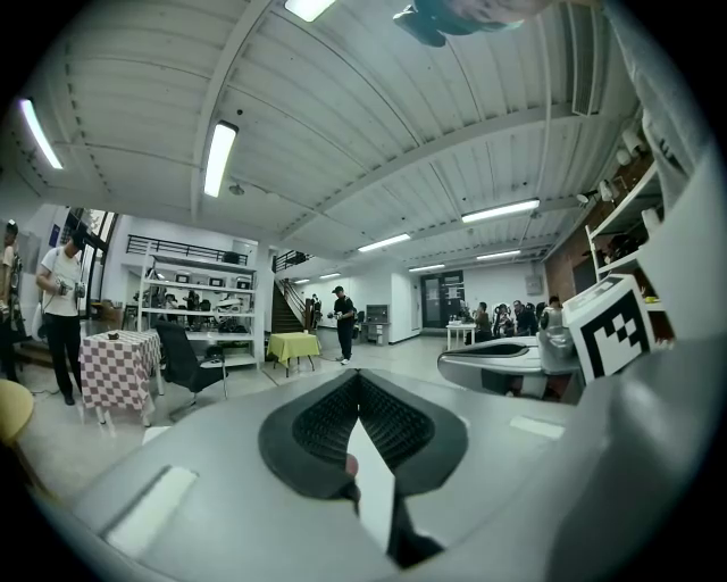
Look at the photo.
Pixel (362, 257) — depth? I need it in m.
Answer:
5.35
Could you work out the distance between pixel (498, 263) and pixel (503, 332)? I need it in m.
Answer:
2.77
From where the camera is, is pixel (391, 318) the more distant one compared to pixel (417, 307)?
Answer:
no
